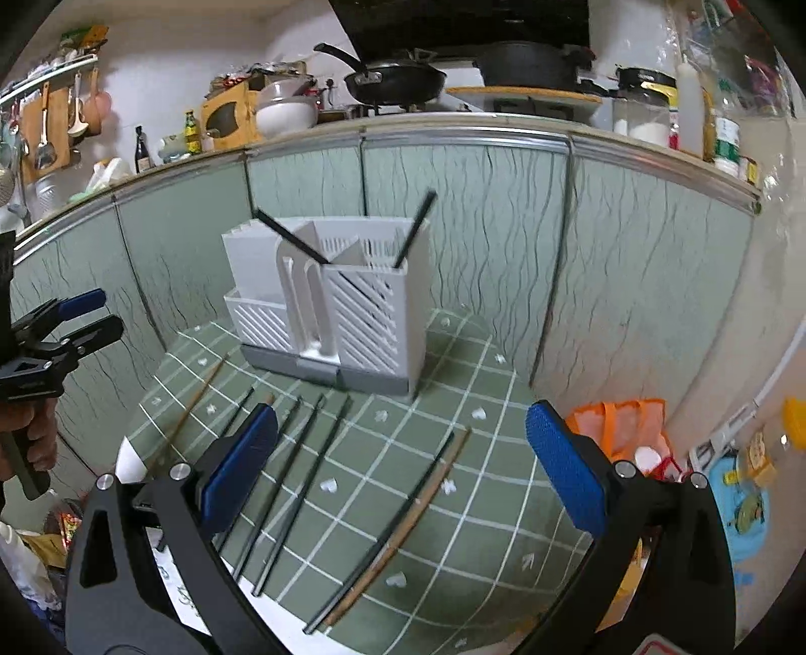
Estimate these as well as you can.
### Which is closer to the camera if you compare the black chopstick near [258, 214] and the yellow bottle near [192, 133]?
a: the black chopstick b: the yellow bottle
a

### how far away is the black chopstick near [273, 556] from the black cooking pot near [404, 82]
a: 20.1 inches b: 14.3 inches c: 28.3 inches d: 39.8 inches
d

